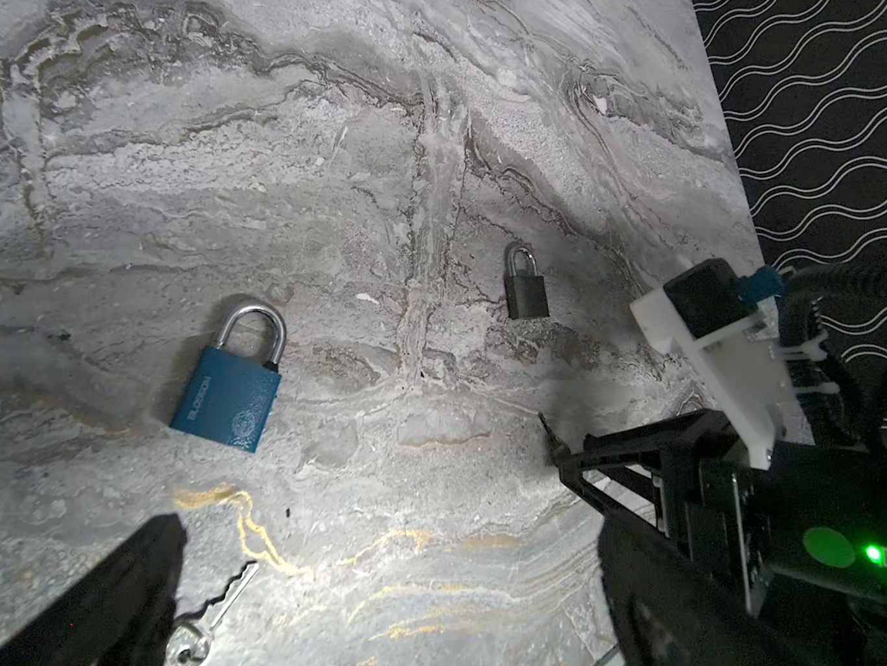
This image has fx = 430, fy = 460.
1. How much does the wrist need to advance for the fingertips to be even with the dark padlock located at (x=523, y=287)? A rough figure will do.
I'd say 0.21 metres.
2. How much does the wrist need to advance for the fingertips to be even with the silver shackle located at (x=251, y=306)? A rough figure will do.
I'd say 0.12 metres.
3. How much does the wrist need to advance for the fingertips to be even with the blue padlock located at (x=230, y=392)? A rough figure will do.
I'd say 0.09 metres.
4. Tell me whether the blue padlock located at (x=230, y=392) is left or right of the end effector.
For the blue padlock located at (x=230, y=392), it's left.
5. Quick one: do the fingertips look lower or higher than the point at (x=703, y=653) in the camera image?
In the camera image, the fingertips appear higher than the point at (x=703, y=653).
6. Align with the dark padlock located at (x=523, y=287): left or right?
Looks like right.
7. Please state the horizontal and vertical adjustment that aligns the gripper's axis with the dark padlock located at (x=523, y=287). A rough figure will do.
The alignment correction needed for the dark padlock located at (x=523, y=287) in the gripper's own frame is 0.09 metres right and 0.04 metres down.
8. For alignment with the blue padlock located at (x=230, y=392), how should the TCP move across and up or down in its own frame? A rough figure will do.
Move the gripper 0.07 metres left and 0.03 metres down.
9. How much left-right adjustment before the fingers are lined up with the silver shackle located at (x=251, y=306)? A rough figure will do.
About 0.07 metres left.
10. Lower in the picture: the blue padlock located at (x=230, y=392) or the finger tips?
The finger tips are lower in the picture.
